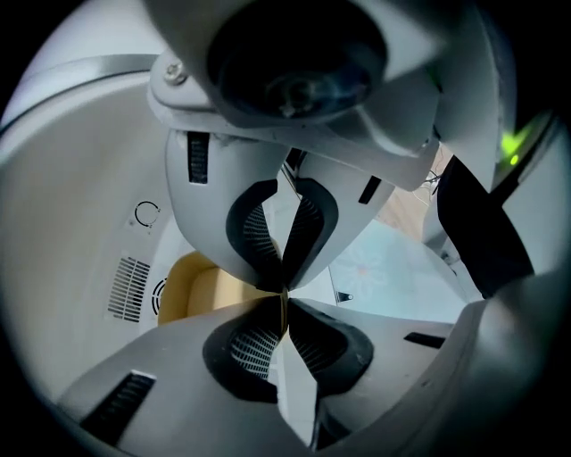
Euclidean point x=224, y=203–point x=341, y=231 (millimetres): 73
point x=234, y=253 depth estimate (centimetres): 8.2
